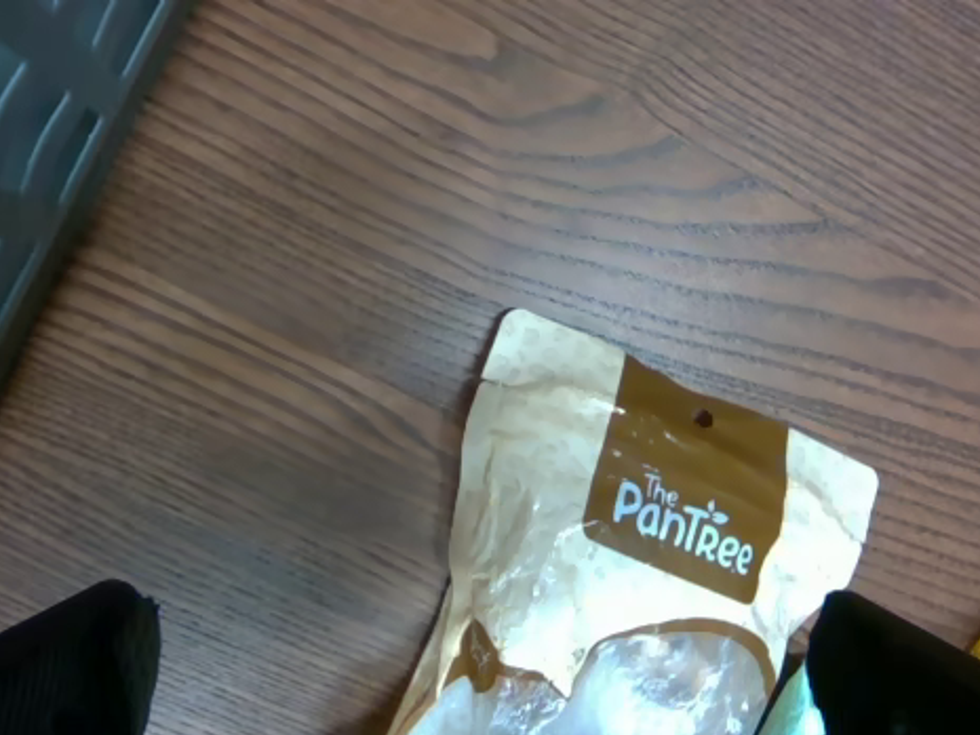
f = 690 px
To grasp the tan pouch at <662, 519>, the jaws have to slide right.
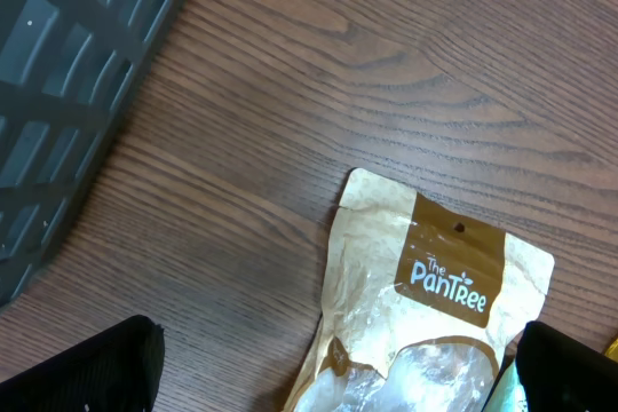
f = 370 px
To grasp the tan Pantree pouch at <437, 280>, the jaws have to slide right.
